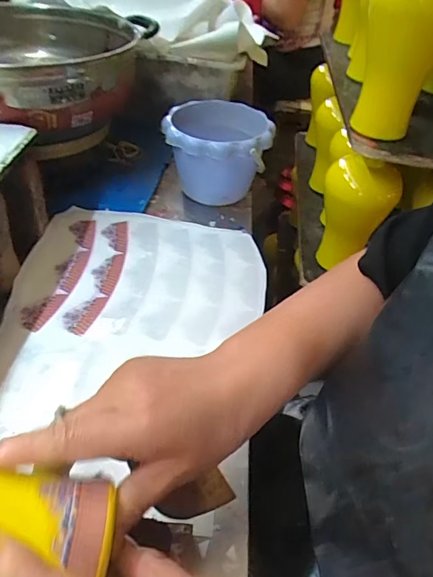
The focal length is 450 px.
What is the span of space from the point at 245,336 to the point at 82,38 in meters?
0.721

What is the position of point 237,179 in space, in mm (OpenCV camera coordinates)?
(30, -157, 644)

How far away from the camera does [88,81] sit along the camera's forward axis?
0.548 meters

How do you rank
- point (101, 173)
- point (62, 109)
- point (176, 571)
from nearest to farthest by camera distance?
point (176, 571) < point (62, 109) < point (101, 173)

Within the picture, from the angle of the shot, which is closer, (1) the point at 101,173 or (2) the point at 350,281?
(2) the point at 350,281

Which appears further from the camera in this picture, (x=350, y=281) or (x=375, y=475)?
(x=350, y=281)

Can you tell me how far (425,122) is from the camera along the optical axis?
554 millimetres

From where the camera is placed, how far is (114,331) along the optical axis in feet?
1.572

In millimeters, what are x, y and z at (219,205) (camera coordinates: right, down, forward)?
(5, -128, 689)

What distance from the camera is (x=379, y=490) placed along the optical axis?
234 millimetres

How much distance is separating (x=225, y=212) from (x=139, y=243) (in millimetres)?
152

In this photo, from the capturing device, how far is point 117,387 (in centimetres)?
25.1

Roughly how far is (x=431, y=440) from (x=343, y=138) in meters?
0.607

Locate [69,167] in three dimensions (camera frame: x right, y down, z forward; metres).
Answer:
(-0.219, -0.180, 0.665)

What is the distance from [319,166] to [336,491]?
71.5cm

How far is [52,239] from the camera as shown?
1.887ft

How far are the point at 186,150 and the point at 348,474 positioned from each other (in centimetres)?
46.7

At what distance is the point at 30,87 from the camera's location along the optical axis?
509 millimetres

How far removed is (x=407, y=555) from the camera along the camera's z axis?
213 millimetres

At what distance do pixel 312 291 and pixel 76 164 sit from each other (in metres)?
0.461

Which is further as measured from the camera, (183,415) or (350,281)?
(350,281)

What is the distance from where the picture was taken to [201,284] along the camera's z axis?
0.545m

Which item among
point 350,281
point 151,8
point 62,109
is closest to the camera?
point 350,281
